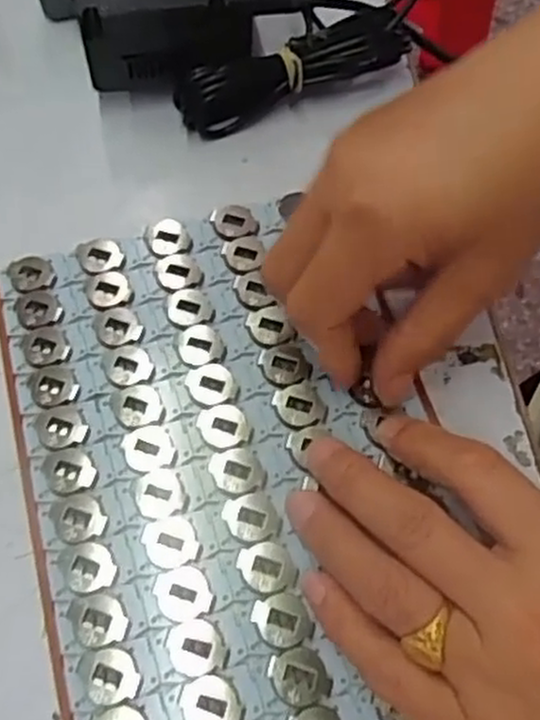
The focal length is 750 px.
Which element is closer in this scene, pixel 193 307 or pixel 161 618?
pixel 161 618

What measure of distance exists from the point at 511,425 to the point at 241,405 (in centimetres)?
10.4

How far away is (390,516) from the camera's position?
0.795 feet

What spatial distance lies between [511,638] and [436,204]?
0.416 ft

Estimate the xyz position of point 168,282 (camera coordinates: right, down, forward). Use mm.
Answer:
(-43, -33, 314)

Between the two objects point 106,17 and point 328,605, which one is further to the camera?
point 106,17

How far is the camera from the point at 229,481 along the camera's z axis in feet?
0.91

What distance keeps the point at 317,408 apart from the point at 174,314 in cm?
7.1

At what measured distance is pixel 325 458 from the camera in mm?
269

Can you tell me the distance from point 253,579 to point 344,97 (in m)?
0.23

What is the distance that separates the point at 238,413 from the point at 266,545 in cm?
5.0

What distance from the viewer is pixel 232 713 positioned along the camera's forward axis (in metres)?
0.25

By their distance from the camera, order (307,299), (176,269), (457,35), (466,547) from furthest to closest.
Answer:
(457,35)
(176,269)
(307,299)
(466,547)

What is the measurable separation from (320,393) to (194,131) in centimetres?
14.6

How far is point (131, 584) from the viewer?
26.5cm

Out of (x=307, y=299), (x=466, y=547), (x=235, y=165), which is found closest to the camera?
(x=466, y=547)

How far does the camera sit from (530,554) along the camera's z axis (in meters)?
0.22

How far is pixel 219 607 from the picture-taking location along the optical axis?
0.26 metres

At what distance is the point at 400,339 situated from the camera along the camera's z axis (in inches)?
10.41

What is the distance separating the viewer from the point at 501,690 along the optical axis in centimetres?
21.8

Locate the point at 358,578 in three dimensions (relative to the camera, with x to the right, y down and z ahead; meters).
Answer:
(0.028, 0.068, 0.239)

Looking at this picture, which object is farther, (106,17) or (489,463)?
(106,17)

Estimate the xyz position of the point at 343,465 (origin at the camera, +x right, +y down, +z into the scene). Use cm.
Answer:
(2.5, 3.6, 26.3)
